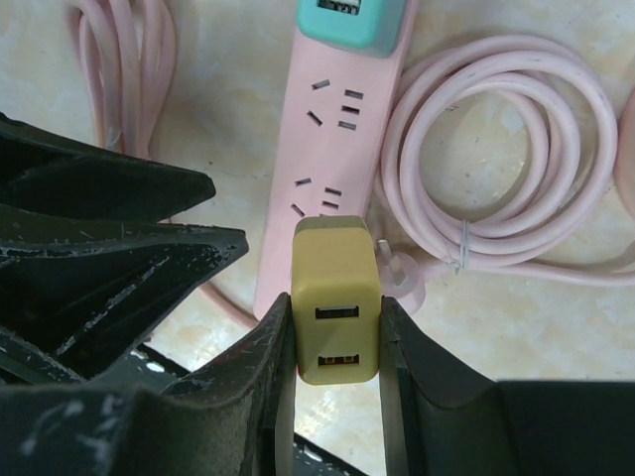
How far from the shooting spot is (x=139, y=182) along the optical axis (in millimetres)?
189

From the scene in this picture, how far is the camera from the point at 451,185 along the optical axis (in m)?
0.210

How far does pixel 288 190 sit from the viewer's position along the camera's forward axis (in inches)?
7.72

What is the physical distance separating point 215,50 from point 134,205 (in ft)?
0.273

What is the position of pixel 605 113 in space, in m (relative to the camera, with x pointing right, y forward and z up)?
(0.118, 0.165, 0.051)

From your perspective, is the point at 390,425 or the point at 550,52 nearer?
the point at 390,425

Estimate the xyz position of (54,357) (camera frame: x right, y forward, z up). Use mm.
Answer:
(-85, 145, -39)

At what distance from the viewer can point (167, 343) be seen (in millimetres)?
289

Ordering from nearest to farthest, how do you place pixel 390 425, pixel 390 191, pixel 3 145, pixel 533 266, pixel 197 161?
pixel 390 425, pixel 3 145, pixel 390 191, pixel 533 266, pixel 197 161

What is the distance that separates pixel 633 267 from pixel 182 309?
258 mm

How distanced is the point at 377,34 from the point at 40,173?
0.428 ft

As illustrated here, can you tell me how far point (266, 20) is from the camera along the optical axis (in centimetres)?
19.9

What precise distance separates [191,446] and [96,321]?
0.125 metres

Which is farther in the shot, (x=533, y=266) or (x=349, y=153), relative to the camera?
(x=533, y=266)

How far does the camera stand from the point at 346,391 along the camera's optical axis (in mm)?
276

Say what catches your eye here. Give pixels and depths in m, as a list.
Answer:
- desk (531, 328): 0.232 m
- free socket (317, 194): 0.192 m
- pink power strip (333, 149): 0.183 m
- yellow-green plug (334, 267): 0.123 m

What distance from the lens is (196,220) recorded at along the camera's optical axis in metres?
0.248

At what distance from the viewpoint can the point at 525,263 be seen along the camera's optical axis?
21.4 centimetres
